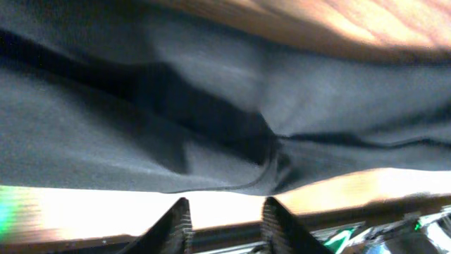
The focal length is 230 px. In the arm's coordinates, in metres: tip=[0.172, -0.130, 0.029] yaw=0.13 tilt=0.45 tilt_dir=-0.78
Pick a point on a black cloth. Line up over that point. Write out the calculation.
Black cloth: at (157, 102)
Spot straight below the gripper: (210, 157)
Gap right in the picture ~ -0.019 m
Gap up in the picture ~ 0.026 m
Picture right, in the arm's axes = (cos(yaw), sin(yaw)) = (cos(0.13), sin(0.13)) = (0.992, 0.130)
Picture up, in the arm's axes = (-sin(yaw), cos(yaw)) = (-0.130, 0.992)
Move = gap right * picture right + gap up * picture up = -0.019 * (0.992, 0.130) + 0.026 * (-0.130, 0.992) = (-0.022, 0.023) m
Goal = tip + move = (0.172, -0.130) + (-0.022, 0.023) = (0.150, -0.107) m
Distance to move = sqrt((-0.022)**2 + 0.023**2) = 0.032 m
Lined up to begin with (within 0.02 m)? 0.032 >= 0.02, so no
